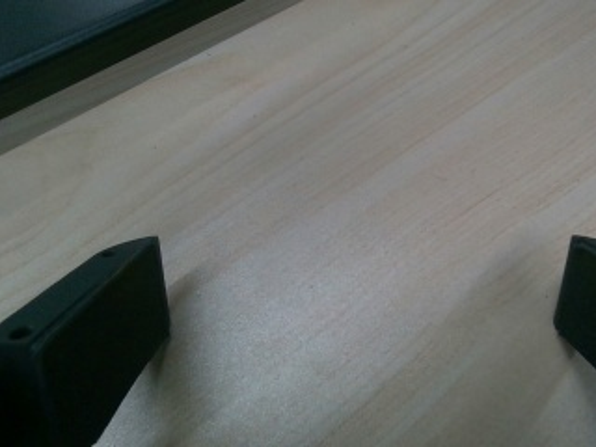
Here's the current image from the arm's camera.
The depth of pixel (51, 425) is 6.5 centimeters.
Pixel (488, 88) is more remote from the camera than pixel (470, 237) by 3.0 centimeters.
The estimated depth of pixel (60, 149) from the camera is 16.3 centimeters.
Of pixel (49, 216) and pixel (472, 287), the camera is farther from pixel (49, 216).
